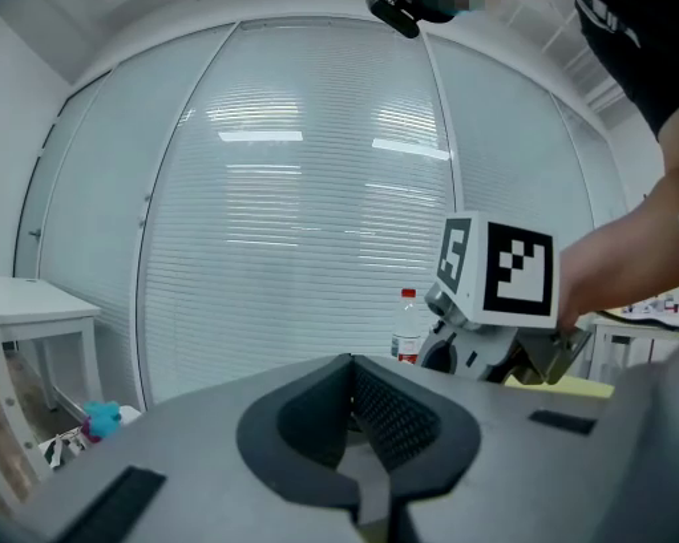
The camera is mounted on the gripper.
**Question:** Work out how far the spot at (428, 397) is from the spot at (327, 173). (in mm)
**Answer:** 686 mm

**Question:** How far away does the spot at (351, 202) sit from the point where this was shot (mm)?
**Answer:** 629 mm

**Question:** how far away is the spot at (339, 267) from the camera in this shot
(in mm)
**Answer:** 618 mm

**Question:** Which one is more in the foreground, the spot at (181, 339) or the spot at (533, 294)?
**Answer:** the spot at (533, 294)

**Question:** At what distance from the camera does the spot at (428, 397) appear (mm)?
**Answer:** 62 mm

